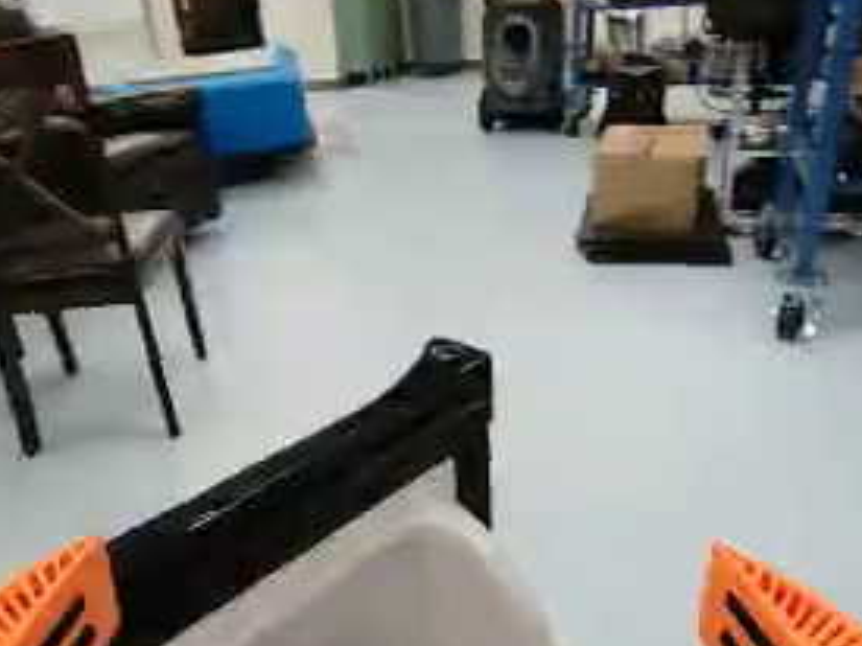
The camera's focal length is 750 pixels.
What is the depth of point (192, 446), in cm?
180.5
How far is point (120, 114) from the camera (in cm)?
301.5
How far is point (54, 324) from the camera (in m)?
2.200
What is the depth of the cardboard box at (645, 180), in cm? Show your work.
Real span ≈ 38.3 cm
Opposite edges: (593, 180), (703, 180)
Span in the image = 703 - 593 = 110 px
Depth = focal length * real span / span in the image = 750 * 38.3 / 110 = 261.1 cm
